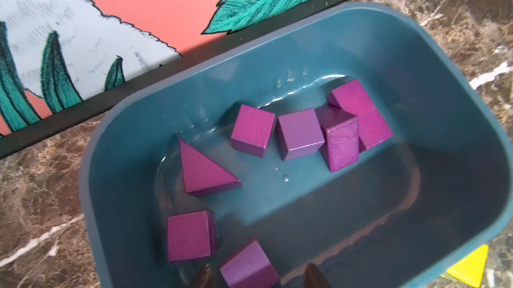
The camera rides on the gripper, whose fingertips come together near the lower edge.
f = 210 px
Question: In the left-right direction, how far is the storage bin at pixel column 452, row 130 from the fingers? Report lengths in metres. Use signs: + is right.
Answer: 0.139

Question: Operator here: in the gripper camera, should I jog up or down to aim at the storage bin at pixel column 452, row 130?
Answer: up

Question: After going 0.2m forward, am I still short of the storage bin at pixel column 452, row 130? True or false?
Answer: false

